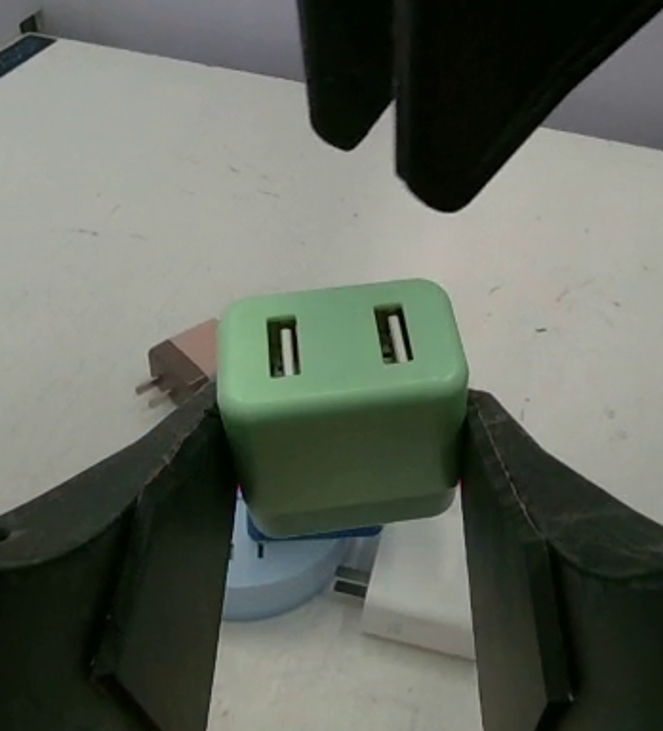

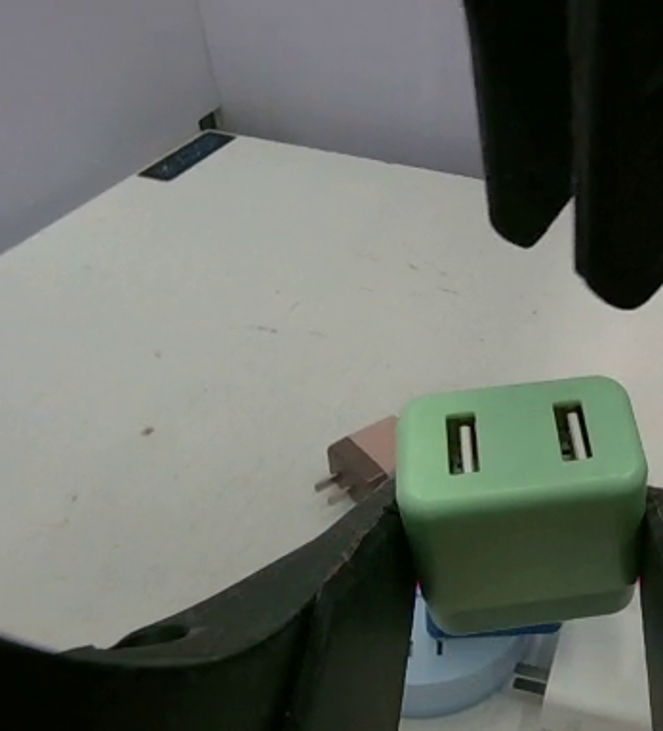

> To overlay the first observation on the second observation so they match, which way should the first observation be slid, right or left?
right
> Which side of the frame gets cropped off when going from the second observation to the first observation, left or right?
left
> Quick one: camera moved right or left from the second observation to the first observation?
right
